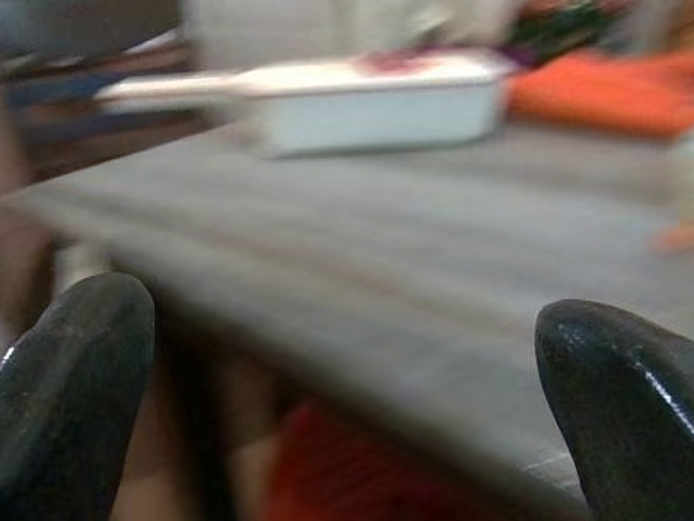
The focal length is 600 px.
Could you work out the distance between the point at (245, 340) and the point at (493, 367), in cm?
11.2
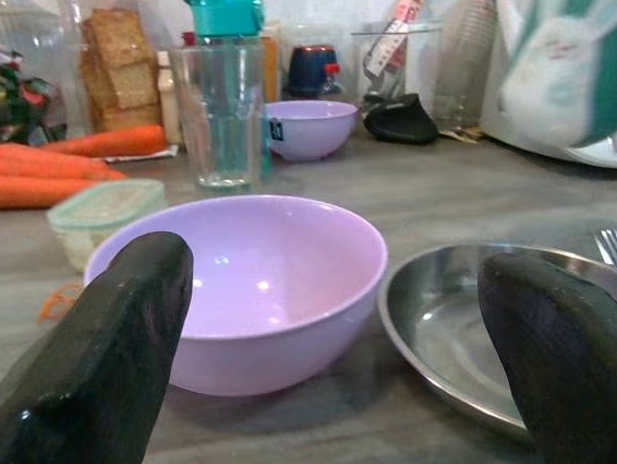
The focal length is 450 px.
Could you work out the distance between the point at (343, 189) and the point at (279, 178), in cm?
8.5
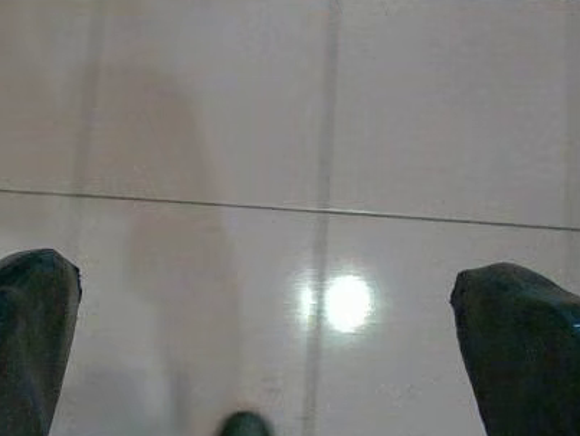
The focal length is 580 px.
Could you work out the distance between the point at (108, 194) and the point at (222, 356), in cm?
22.9
